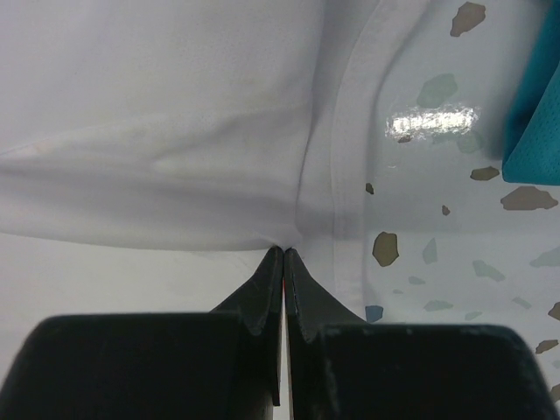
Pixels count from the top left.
Query: i need the depth for the surface at (529, 204)
[metres]
Result: 0.141 meters
Query: Is the surface at (41, 247) further back in the scene than the surface at (4, 174)? (yes/no)
Result: Yes
Query: closest to cam between the surface at (179, 75) and the surface at (201, 181)?
Result: The surface at (179, 75)
Query: Looking at this photo, what's the depth of the surface at (244, 138)? [metres]
Result: 0.141 meters
Query: What's the camera's distance to the surface at (276, 95)? [metres]
Result: 0.131 meters
Query: What's the as-the-crow-flies distance from the surface at (4, 174) to the surface at (244, 138)? [metres]
Result: 0.121 meters
